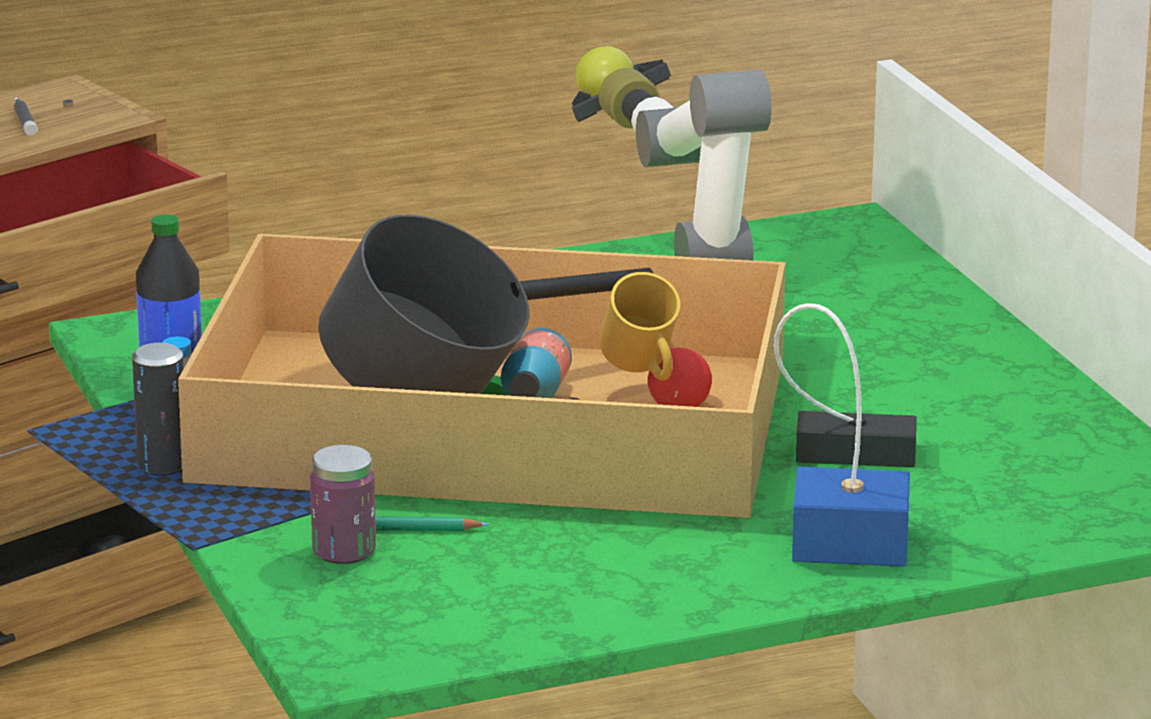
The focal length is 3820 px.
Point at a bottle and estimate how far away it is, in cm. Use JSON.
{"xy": [537, 364], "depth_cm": 409.3}
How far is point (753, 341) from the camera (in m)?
4.300
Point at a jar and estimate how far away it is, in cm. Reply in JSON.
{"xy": [343, 504], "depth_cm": 382.5}
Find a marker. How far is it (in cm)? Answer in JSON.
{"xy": [426, 523], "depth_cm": 391.9}
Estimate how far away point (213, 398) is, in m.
3.977
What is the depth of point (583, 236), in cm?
649.3
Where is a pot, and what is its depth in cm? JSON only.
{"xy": [432, 307], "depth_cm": 420.7}
